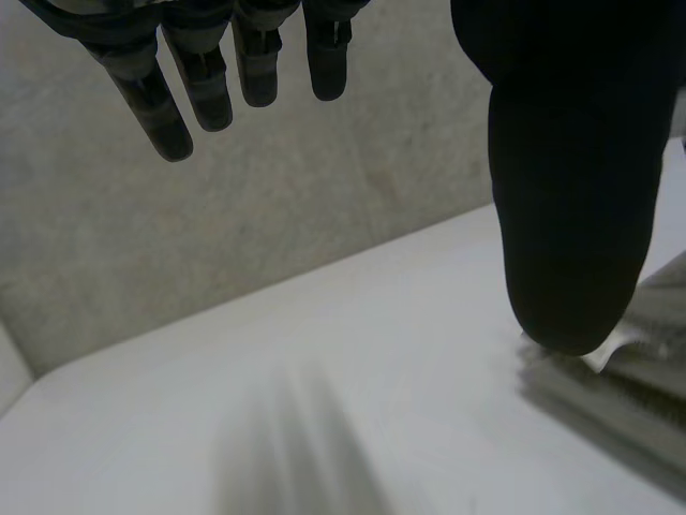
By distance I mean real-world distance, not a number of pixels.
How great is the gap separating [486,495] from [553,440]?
0.053 meters

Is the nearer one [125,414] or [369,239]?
[125,414]

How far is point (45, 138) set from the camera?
57.1 cm

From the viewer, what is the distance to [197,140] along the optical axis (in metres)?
0.621

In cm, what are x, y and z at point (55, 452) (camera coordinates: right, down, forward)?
(-27.4, 18.1, 39.6)

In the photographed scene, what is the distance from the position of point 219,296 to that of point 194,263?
65 millimetres

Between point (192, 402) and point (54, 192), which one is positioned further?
point (54, 192)

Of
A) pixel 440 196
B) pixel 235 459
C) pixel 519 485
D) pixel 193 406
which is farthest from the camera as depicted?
pixel 440 196

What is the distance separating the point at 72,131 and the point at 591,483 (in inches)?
27.00

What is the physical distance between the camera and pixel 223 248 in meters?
0.661

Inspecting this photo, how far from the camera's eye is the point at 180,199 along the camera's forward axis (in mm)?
631

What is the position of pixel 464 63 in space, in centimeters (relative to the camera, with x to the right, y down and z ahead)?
(20.4, -33.4, 70.8)

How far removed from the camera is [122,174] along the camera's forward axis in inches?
23.80

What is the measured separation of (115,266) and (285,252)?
0.256 meters

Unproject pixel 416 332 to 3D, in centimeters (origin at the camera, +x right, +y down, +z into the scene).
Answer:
(6.9, 6.8, 40.2)

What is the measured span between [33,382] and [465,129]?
782 mm

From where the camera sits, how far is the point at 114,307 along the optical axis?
63.6 centimetres

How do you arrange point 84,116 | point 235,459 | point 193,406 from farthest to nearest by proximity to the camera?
1. point 84,116
2. point 193,406
3. point 235,459

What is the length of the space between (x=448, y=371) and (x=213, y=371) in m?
0.259

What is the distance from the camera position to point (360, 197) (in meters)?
0.705

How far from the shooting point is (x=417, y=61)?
27.00 inches

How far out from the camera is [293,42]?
2.070ft

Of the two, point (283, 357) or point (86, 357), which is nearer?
point (283, 357)
